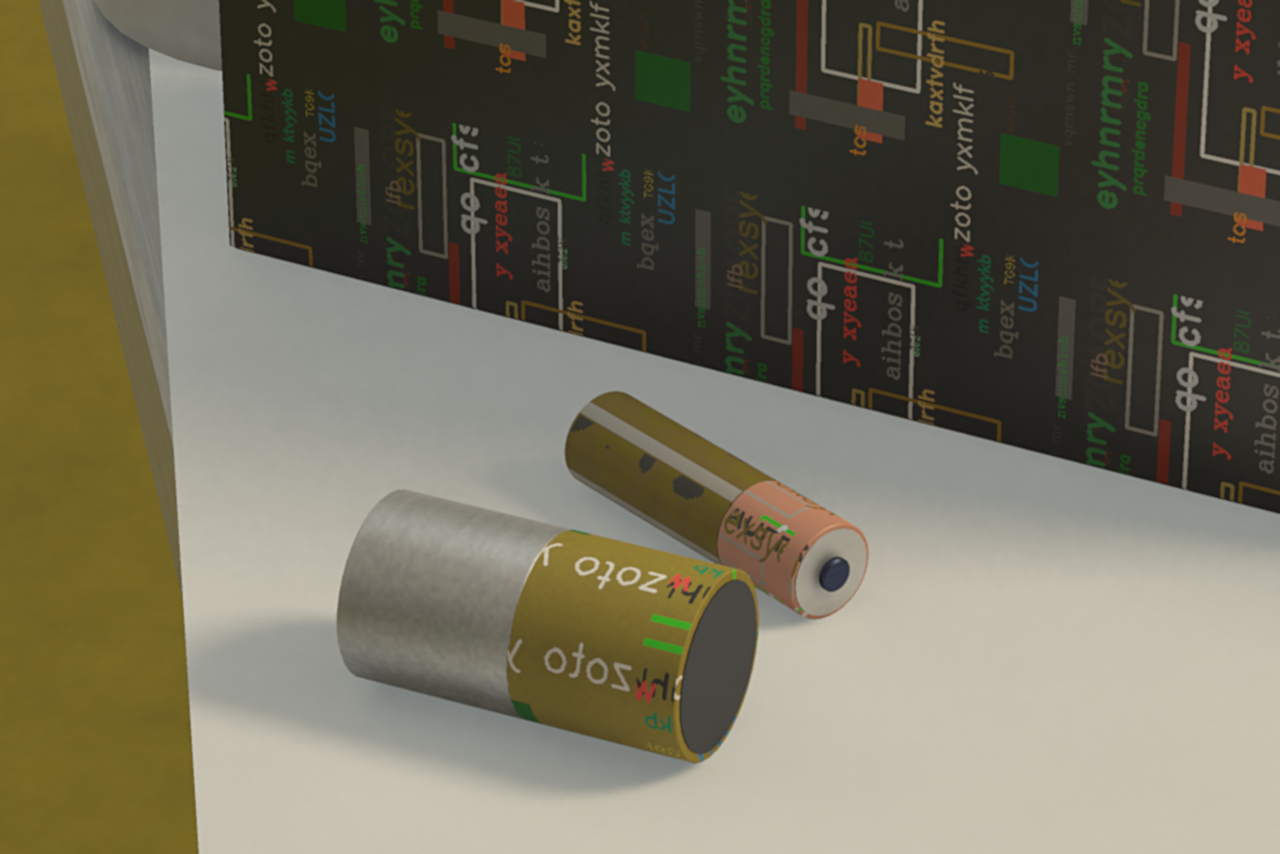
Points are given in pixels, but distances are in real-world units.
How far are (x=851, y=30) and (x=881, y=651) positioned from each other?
93 millimetres

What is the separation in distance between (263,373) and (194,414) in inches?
0.62

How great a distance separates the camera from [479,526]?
0.695 meters

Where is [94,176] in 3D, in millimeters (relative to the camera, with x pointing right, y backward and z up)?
(-91, -880, 42)

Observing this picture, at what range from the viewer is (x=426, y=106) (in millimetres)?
793

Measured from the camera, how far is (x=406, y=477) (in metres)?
0.760

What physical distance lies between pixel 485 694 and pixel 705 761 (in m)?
0.030

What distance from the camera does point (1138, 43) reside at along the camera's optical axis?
0.727 meters

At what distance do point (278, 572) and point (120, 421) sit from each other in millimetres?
1487

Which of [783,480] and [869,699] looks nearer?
[869,699]

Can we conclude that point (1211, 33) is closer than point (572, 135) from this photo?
Yes

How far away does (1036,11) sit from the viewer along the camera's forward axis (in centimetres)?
73.3

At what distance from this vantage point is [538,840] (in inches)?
26.63

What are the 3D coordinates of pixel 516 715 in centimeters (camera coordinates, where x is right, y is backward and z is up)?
(-1.6, -69.5, -3.8)

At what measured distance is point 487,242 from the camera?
2.619 feet

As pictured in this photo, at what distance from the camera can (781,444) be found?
2.521 ft

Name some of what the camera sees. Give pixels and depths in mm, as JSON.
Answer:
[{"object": "battery", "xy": [548, 624], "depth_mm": 684}]
